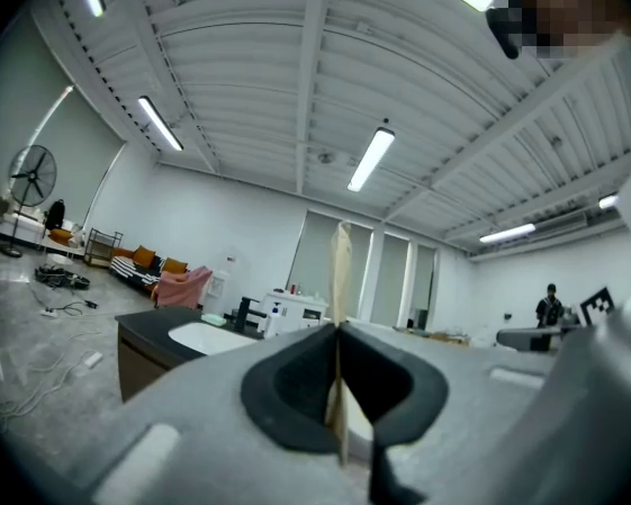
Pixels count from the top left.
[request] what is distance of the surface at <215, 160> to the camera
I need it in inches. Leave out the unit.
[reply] 110.7
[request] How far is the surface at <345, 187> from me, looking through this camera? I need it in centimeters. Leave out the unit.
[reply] 288.3
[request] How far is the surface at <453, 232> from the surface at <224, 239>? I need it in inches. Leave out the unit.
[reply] 191.3
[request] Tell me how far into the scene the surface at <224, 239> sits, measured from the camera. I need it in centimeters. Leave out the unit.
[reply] 306.8
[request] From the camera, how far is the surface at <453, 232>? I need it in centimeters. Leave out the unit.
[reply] 310.8
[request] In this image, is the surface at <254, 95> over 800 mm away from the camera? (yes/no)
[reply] yes
